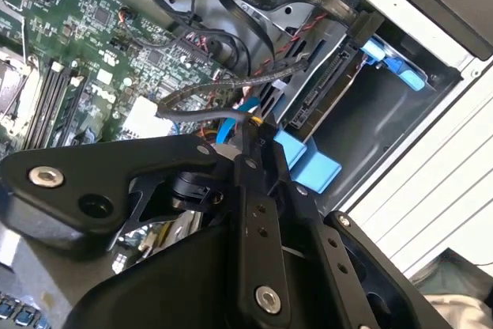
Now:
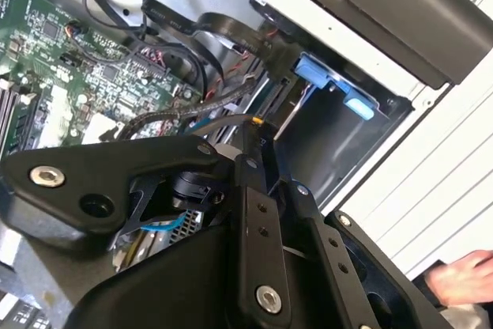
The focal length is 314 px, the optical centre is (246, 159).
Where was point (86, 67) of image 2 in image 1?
[132, 52]
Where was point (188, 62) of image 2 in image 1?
[229, 47]
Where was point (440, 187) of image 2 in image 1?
[459, 172]
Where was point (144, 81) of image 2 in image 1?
[188, 65]
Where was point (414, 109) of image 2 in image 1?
[462, 79]
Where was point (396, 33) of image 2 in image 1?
[453, 9]
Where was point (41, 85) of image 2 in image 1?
[89, 69]
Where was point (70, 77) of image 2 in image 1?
[116, 62]
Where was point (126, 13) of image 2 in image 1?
[172, 1]
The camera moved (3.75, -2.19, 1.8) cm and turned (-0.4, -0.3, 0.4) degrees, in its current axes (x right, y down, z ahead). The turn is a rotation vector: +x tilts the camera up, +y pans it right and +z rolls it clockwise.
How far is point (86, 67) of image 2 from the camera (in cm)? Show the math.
Match in image 1: (132, 52)
Lens distortion: small
Without the rotation = (132, 52) rotated by (0.4, 0.3, -0.4) degrees = (133, 51)
Parallax in x = 133 - 86 = 47 px
Pixels from centre = 133 - 246 = -113 px
Depth = (focal length × move right - pixels from centre × move ahead) / parallax = (314 × 3.75 - (-113) × 1.8) / 47 = (1177.5 - (-203.4)) / 47 = 1380.9 / 47 = 29.4 cm
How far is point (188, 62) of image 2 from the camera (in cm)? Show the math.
Match in image 1: (229, 47)
Lens distortion: small
Without the rotation = (229, 47) rotated by (0.4, 0.3, -0.4) degrees = (230, 45)
Parallax in x = 230 - 188 = 42 px
Pixels from centre = 230 - 246 = -16 px
Depth = (focal length × move right - pixels from centre × move ahead) / parallax = (314 × 3.75 - (-16) × 1.8) / 42 = (1177.5 - (-28.8)) / 42 = 1206.3 / 42 = 28.7 cm
